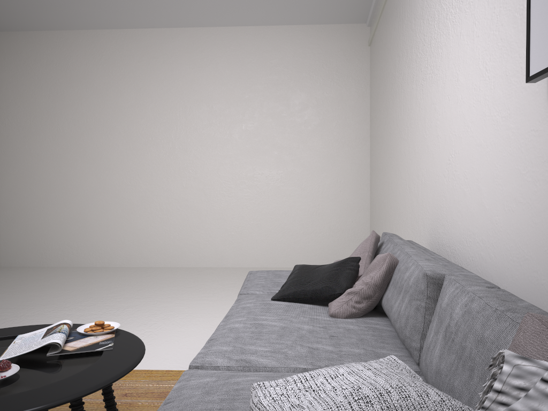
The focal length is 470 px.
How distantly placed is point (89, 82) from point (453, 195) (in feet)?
18.3

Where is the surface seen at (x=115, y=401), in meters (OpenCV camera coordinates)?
(-0.86, 0.95, 2.31)

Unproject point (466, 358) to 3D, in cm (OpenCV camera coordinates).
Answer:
(41, 36, 112)

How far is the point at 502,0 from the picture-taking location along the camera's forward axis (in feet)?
5.89

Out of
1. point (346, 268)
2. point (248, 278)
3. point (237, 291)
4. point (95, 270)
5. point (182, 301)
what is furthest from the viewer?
point (95, 270)

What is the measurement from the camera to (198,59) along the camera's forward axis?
20.8 feet

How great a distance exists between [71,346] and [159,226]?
478 cm

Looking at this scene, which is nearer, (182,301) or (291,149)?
(182,301)

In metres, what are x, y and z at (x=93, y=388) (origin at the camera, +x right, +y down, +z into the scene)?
(-0.59, 0.54, 1.40)

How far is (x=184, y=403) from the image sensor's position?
1297mm

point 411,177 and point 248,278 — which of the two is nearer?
point 248,278

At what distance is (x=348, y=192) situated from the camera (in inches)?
248

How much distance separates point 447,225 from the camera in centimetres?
256

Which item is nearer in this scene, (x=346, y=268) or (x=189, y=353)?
(x=346, y=268)

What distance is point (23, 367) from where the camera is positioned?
5.22ft

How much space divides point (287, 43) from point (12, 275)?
14.9 ft

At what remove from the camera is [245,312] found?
2235 mm

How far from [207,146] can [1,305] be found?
3.07 metres

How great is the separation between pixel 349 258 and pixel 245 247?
12.9 ft

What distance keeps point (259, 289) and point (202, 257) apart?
3809 millimetres

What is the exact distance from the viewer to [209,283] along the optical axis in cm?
530

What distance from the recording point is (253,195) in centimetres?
636

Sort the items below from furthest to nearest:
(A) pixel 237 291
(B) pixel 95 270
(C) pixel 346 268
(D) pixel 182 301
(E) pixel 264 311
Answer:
(B) pixel 95 270 > (A) pixel 237 291 > (D) pixel 182 301 > (C) pixel 346 268 > (E) pixel 264 311
